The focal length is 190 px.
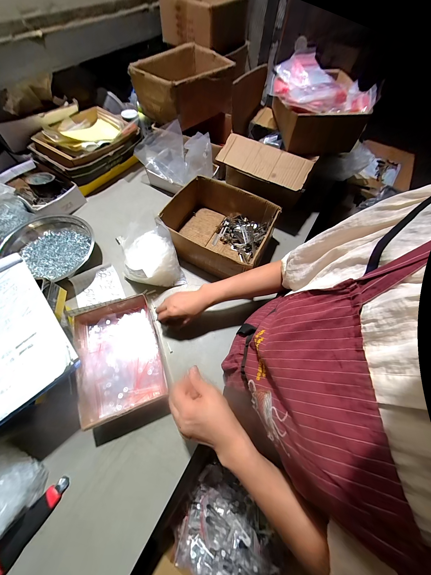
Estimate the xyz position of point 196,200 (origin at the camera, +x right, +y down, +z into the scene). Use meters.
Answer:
(-0.069, -0.311, 0.694)

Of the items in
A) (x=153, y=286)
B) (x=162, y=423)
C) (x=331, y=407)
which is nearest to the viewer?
(x=331, y=407)

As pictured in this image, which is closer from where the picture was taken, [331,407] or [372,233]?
[331,407]

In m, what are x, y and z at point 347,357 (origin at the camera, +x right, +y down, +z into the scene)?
(0.133, 0.070, 0.195)

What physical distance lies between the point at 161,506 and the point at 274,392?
0.35 meters

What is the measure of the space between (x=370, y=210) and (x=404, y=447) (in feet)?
0.77

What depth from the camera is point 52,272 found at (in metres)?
0.56

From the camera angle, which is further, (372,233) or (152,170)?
(152,170)

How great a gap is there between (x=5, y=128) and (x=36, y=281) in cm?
62.0

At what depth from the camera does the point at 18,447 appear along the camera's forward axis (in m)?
0.39

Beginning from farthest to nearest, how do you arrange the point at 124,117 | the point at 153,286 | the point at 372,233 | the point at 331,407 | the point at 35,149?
the point at 124,117, the point at 35,149, the point at 153,286, the point at 372,233, the point at 331,407

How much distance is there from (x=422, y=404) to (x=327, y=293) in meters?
0.12

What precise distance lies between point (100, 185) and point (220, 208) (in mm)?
479

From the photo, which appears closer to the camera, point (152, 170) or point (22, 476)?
point (22, 476)

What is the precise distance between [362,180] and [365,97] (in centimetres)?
60.7

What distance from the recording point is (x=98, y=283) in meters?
0.59

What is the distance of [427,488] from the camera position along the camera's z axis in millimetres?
140

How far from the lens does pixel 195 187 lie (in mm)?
661

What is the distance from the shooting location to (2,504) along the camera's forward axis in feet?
1.10

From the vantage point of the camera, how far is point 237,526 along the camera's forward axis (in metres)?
0.47

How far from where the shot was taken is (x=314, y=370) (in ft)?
0.72

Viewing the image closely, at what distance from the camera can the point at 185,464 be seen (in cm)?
40.3

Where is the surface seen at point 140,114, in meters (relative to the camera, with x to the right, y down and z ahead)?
(-0.308, -0.712, 0.797)
